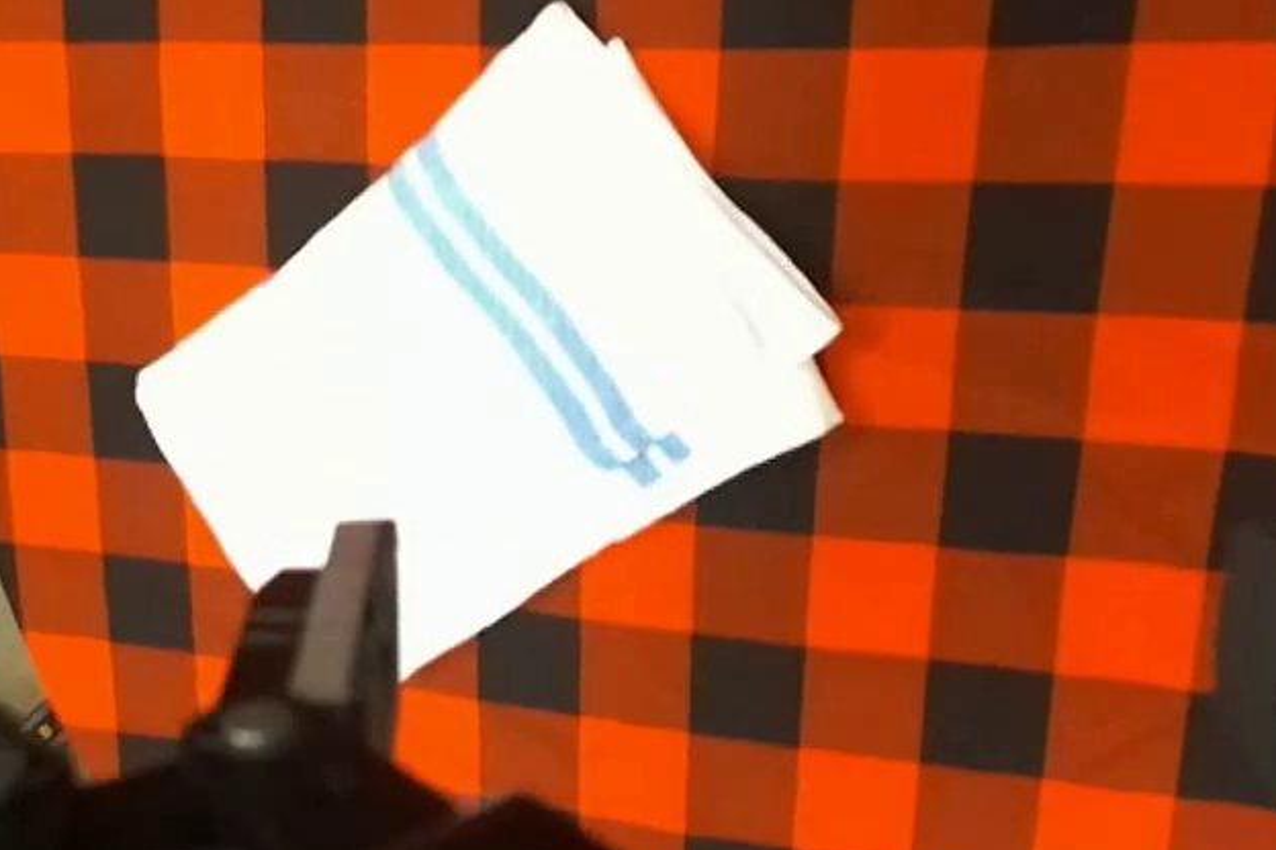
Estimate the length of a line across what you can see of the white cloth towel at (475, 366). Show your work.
Real span ≈ 15.0 cm
Edge pixels: (350, 207), (612, 539)
Span in pixels = √((612 - 350)² + (539 - 207)²) = 423 px
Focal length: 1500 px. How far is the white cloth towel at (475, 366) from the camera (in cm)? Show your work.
Depth = focal length × real span / span in pixels = 1500 × 15.0 / 423 = 53.2 cm
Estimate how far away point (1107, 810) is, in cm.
50.5
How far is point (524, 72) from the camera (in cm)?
49.7
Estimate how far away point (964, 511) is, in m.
0.492
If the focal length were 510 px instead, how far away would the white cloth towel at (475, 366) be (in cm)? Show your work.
Depth = focal length × real span / span in pixels = 510 × 15.0 / 423 = 18.1 cm
